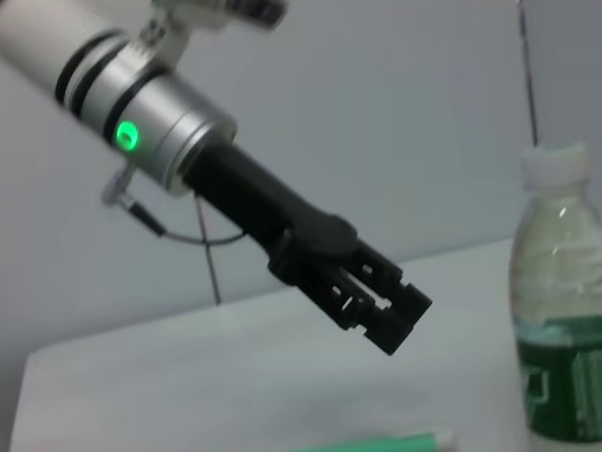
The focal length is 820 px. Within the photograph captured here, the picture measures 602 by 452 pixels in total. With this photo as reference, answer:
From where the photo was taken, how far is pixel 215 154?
46.1 cm

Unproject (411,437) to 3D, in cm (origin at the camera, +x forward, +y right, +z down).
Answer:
(48.7, 6.6, 12.7)

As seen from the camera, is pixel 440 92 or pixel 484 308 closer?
pixel 484 308

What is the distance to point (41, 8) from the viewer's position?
484 mm

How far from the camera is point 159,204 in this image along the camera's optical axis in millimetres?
877

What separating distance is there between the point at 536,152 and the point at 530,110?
1.896 ft

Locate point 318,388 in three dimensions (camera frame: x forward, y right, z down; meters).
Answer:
(0.612, 0.013, 0.122)

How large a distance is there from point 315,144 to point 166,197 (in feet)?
0.56

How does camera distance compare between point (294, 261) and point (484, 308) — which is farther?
point (484, 308)

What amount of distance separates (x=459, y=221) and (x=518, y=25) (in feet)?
0.76

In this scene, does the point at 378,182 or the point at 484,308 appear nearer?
the point at 484,308

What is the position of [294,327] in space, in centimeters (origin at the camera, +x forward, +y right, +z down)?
(76.9, -0.6, 9.6)

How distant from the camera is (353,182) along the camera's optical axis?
36.08 inches

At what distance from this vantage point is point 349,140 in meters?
0.91

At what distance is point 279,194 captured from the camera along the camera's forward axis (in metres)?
0.45

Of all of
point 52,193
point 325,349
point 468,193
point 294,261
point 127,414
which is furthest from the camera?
point 468,193

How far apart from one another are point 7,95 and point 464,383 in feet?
1.73

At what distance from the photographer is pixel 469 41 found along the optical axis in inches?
36.09

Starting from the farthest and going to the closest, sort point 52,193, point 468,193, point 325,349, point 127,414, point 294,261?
point 468,193
point 52,193
point 325,349
point 127,414
point 294,261

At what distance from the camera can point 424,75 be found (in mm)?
912

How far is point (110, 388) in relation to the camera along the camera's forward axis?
69.5 cm

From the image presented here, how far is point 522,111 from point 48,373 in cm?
58.3

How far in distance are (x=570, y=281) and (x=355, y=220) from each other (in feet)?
1.76
